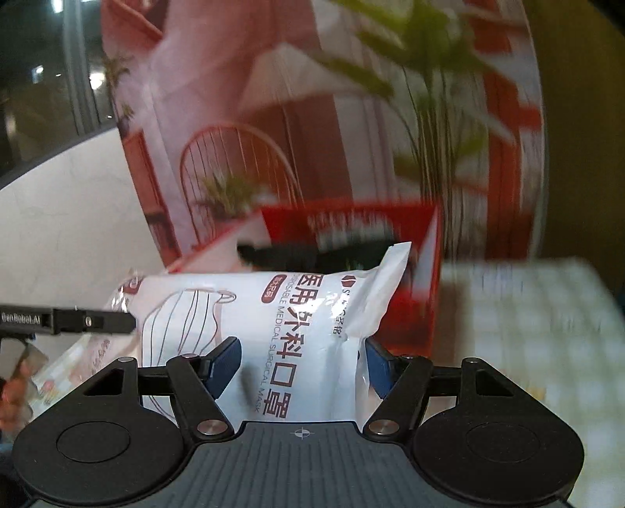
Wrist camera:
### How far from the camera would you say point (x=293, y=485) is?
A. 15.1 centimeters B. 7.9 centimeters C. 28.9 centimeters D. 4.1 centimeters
D.

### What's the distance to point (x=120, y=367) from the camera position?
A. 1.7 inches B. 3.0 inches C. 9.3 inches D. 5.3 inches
B.

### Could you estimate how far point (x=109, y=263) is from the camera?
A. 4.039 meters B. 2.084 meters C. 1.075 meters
C.

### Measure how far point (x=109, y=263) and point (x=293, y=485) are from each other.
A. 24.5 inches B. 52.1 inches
B.

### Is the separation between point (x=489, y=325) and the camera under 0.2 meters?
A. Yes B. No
B.

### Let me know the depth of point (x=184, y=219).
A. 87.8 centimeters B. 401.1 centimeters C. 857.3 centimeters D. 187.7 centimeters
A.

